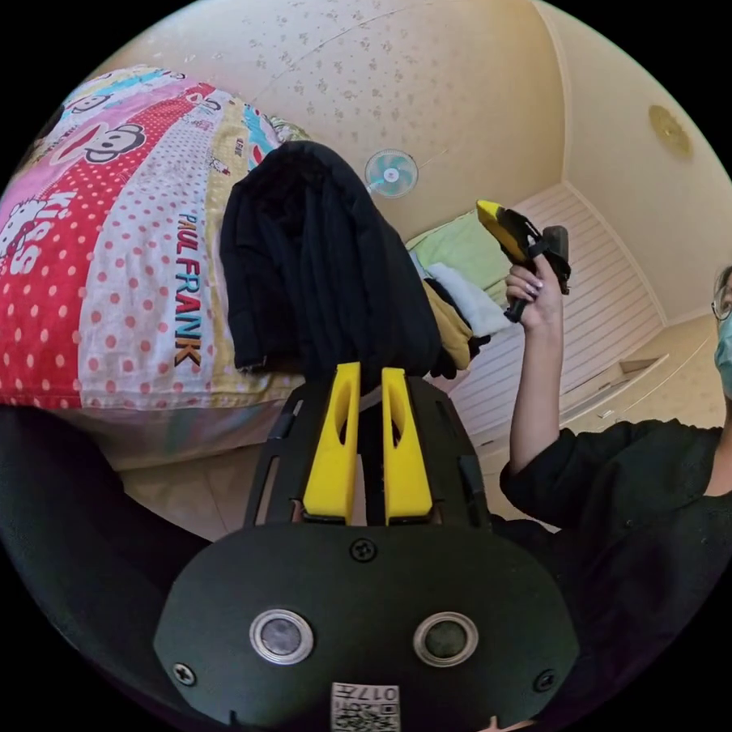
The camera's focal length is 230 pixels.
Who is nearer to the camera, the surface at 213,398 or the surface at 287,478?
surface at 287,478

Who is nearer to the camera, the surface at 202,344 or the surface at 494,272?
surface at 202,344

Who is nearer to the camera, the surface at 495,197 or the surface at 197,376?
surface at 197,376

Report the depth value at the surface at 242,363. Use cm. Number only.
22

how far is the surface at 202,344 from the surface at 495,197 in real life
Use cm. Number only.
311

